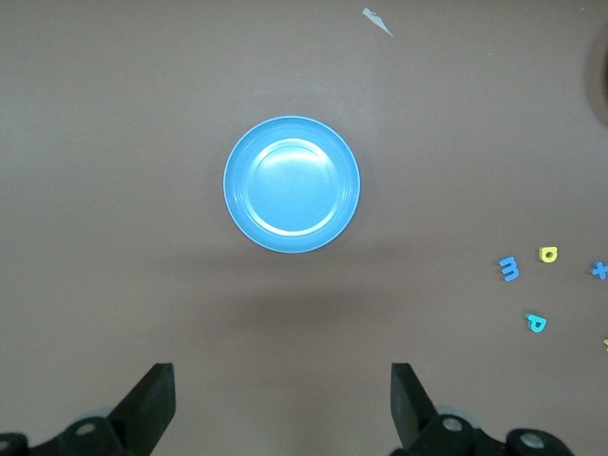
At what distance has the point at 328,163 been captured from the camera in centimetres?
54.5

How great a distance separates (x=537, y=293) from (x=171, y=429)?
0.64 m

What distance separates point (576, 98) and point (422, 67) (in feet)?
0.78

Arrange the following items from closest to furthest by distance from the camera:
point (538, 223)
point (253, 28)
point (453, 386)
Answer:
1. point (253, 28)
2. point (538, 223)
3. point (453, 386)

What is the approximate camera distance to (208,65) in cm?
52.6

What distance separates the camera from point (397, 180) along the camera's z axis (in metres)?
0.56

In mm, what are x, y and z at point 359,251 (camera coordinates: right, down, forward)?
(82, 30, 573)

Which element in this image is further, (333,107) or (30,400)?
(30,400)

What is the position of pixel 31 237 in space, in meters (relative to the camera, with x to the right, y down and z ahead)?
(-0.423, 0.009, 0.560)

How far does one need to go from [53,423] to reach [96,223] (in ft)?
1.15

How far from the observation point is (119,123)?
0.54 meters

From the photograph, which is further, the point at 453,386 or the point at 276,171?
the point at 453,386

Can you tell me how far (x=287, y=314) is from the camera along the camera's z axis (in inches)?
23.05

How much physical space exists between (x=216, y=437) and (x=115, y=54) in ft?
2.04

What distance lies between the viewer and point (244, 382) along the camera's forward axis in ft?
1.98

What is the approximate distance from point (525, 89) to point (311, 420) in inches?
24.38

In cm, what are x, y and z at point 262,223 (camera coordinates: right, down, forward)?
(-6.7, -1.3, 55.6)

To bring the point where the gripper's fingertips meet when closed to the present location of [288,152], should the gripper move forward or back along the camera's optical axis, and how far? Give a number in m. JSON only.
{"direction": "forward", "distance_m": 0.379}

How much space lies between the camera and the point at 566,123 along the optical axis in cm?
54.8

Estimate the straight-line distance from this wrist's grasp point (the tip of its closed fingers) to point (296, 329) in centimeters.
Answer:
43.5

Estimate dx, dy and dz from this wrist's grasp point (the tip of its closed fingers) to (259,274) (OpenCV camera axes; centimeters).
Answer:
(-6.3, 0.3, 41.1)

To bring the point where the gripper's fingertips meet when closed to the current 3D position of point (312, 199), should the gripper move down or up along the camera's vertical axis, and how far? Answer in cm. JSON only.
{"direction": "up", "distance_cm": 11.0}

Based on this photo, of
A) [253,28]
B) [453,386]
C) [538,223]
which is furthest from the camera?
[453,386]

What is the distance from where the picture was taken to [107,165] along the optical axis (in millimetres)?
546

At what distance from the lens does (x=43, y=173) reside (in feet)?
1.79

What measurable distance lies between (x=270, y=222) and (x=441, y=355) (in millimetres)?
354

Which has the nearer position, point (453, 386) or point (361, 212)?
point (361, 212)
